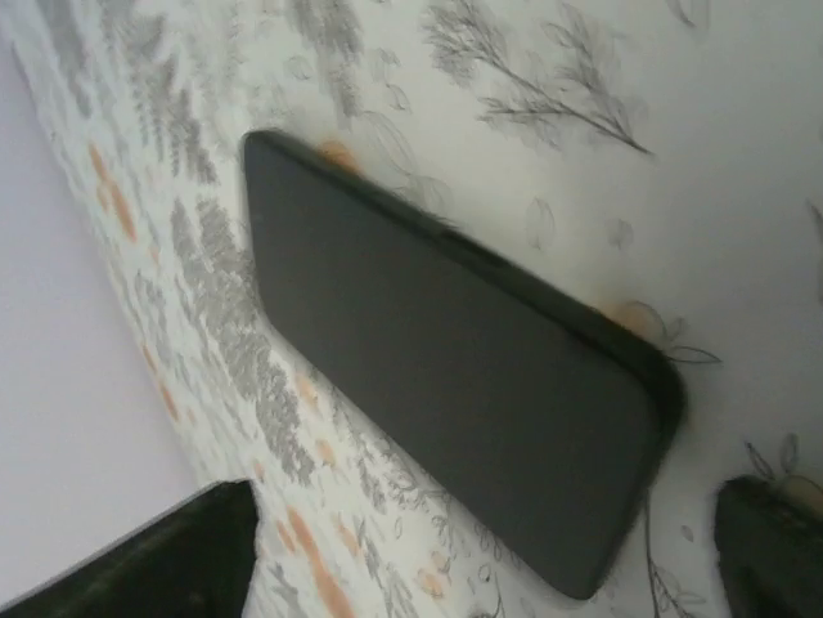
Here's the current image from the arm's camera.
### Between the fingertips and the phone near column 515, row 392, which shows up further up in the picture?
the phone near column 515, row 392

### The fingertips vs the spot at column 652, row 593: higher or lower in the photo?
higher

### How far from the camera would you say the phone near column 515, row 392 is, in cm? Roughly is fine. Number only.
12

